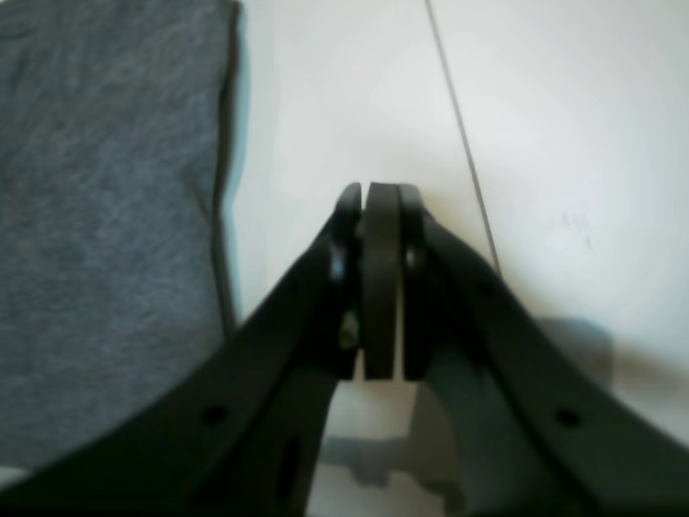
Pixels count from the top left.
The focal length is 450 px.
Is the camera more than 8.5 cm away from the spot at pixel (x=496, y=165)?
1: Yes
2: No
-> 1
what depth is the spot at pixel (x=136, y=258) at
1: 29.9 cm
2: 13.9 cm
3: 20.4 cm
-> 3
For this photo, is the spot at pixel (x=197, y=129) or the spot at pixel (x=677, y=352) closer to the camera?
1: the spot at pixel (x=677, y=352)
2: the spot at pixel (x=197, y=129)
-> 1
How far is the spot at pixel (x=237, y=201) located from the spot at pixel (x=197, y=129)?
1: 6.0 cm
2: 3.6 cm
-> 2
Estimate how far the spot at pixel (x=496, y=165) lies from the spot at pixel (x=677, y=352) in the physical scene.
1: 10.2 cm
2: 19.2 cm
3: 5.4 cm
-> 1
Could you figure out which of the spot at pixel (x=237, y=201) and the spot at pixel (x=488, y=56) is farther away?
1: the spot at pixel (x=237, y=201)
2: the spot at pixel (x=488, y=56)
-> 1
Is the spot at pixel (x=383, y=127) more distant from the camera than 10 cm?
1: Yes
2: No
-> 1
